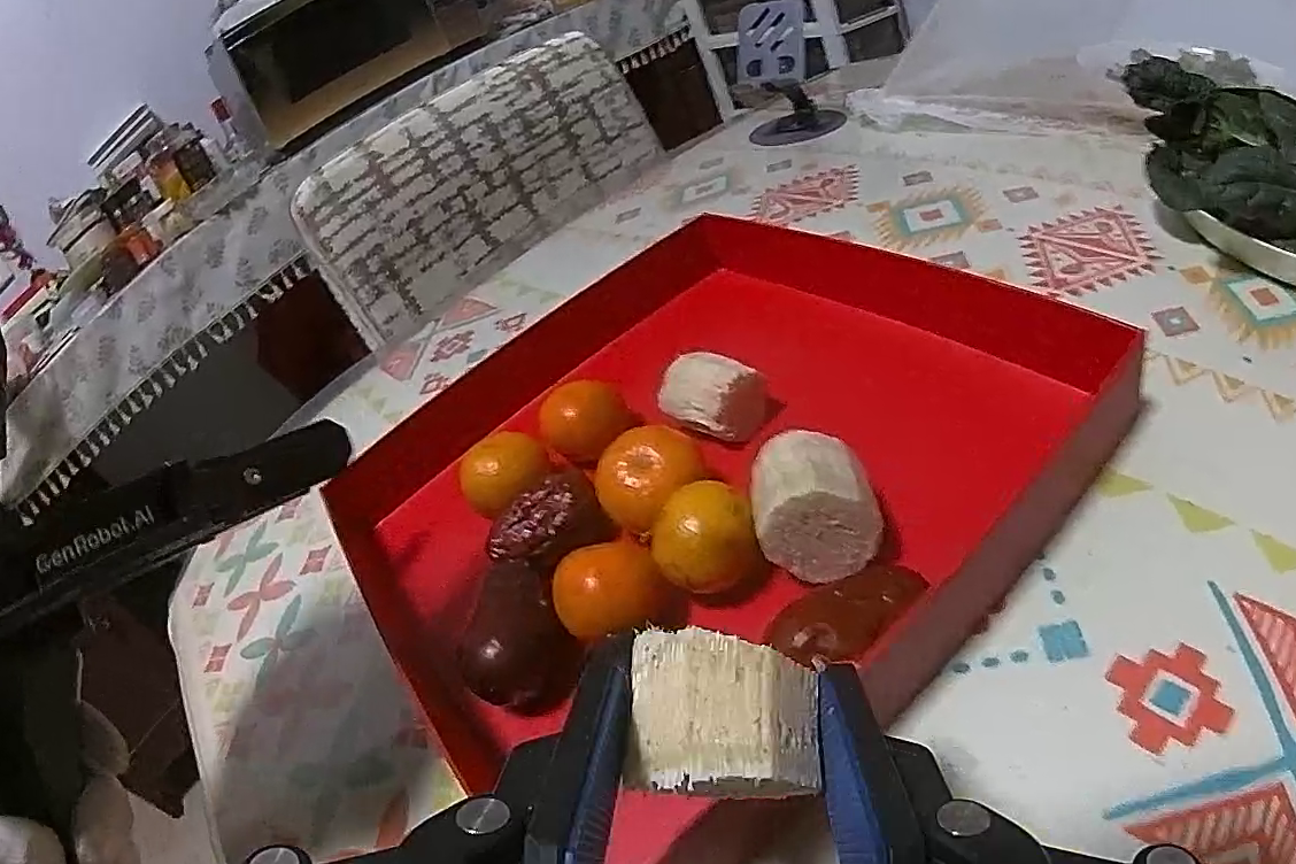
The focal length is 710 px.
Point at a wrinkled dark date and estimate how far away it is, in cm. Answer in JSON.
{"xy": [561, 517], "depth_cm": 22.9}
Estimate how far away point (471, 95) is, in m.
0.609
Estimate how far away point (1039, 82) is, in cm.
39.6
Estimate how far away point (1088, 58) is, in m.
0.384
